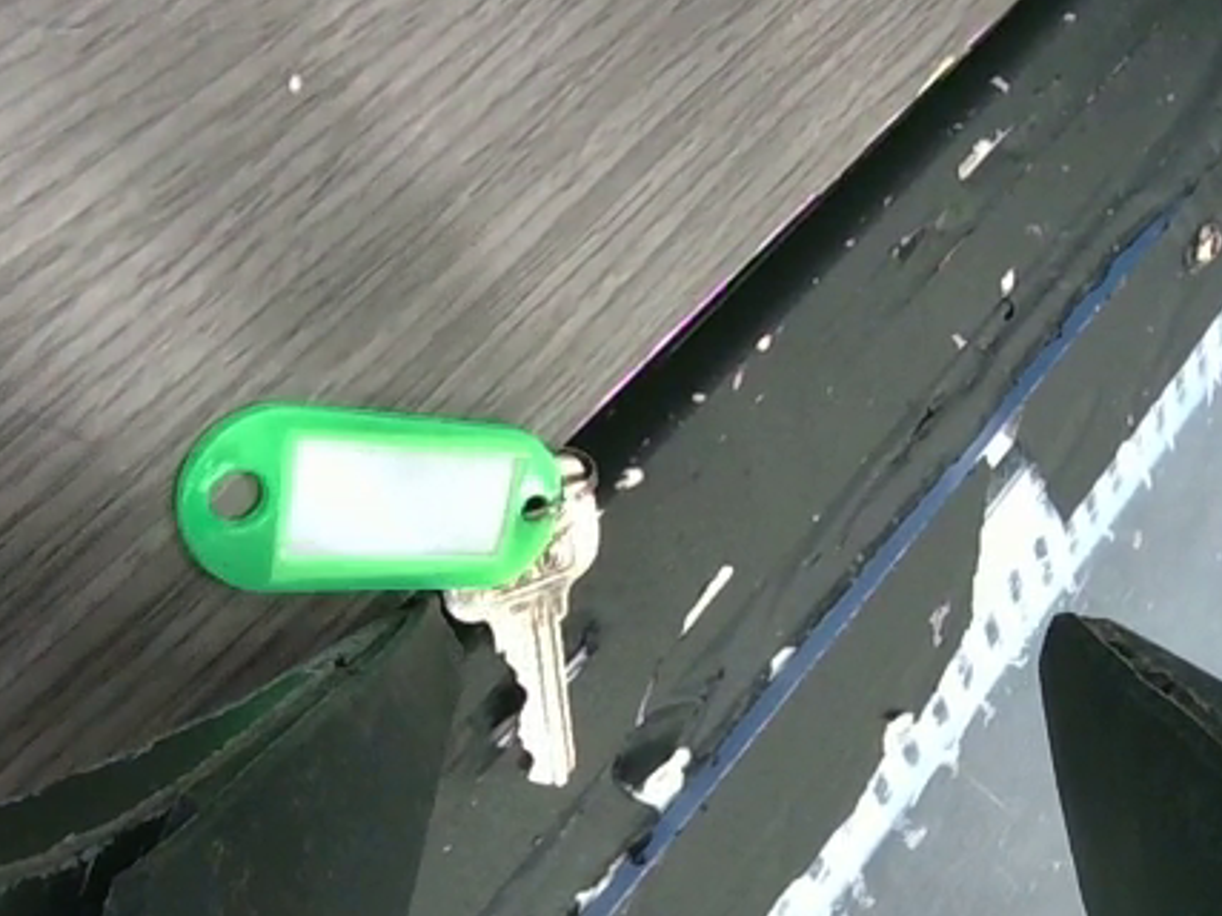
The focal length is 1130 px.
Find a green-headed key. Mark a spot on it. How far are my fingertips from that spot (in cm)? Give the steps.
Where the fingertips would meet: pixel (749, 642), depth ≈ 14.9 cm
Green-headed key: pixel (299, 496), depth ≈ 12.5 cm
Ahead = object depth − fingertip depth = 12.5 − 14.9 = -2.4 cm
Right of the fingertips ≈ -5.0 cm
Down from the fingertips ≈ -1.9 cm
Distance = √(ahead² + right² + down²) = √((-2.4)² + (-5.0)² + (-1.9)²) = 5.9 cm
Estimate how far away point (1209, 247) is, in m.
0.273
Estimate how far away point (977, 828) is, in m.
0.288
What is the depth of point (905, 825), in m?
0.259
